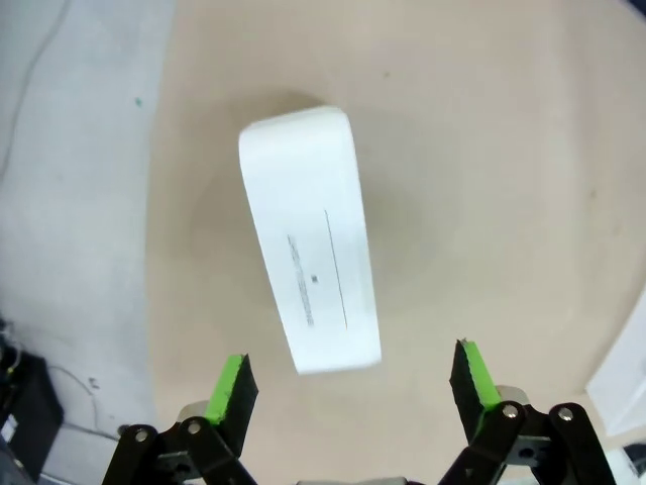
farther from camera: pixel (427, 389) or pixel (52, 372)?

Pixel (52, 372).

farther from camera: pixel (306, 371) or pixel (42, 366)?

Pixel (42, 366).

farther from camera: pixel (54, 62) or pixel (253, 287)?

Pixel (54, 62).

